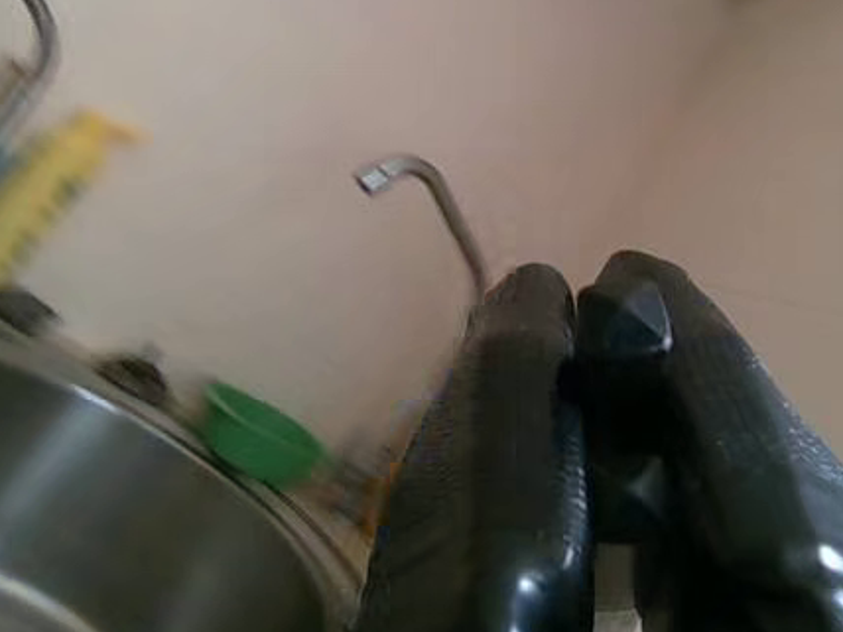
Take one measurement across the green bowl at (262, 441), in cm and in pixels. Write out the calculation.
Actual size ≈ 11.2 cm
Endpoints: (207, 414), (314, 467)
Apparent size = √((314 − 207)² + (467 − 414)²) = 119 px
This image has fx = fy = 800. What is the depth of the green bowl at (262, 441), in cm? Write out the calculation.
Depth = focal length × actual size ÷ apparent size = 800 × 11.2 ÷ 119 = 75.3 cm
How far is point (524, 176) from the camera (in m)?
0.954
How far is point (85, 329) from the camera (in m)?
0.773
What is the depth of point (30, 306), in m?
0.729
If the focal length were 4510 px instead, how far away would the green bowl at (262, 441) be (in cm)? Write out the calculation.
Depth = focal length × actual size ÷ apparent size = 4510 × 11.2 ÷ 119 = 424.5 cm
